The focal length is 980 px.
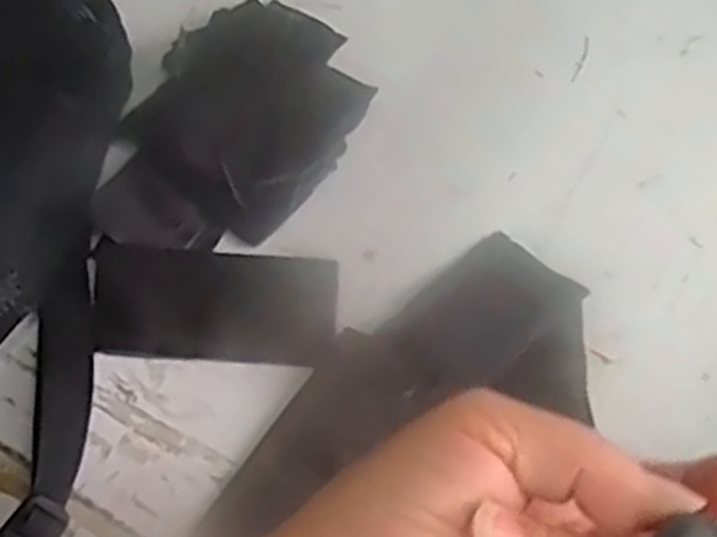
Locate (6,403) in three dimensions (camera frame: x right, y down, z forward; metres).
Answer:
(-0.164, 0.063, 0.448)

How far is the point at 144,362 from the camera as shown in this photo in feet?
1.496

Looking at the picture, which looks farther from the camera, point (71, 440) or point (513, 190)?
point (513, 190)

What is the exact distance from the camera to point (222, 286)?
1.561 feet

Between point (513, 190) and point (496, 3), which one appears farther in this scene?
point (496, 3)

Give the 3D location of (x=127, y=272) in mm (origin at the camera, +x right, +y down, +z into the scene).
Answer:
(-113, 2, 474)

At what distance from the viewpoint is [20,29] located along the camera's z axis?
479mm

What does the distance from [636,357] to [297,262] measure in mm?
163

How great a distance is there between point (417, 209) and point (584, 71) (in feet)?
0.421

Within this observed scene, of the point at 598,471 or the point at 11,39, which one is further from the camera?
the point at 11,39

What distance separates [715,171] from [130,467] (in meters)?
0.320

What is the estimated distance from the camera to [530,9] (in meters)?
0.561

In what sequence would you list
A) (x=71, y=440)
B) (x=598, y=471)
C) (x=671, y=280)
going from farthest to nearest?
(x=671, y=280) > (x=71, y=440) > (x=598, y=471)

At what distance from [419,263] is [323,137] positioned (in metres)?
0.087

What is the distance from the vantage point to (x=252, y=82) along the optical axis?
52.6 cm

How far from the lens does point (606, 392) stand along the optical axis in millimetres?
445

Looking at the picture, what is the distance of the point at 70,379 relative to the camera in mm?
439

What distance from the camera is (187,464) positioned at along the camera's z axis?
43.4cm

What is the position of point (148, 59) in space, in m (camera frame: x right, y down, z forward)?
(-0.118, -0.118, 0.540)

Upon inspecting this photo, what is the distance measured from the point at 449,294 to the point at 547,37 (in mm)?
174

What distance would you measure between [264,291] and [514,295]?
4.66 inches

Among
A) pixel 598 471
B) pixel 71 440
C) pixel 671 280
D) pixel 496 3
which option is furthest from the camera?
pixel 496 3

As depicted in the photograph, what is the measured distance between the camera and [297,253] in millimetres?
482
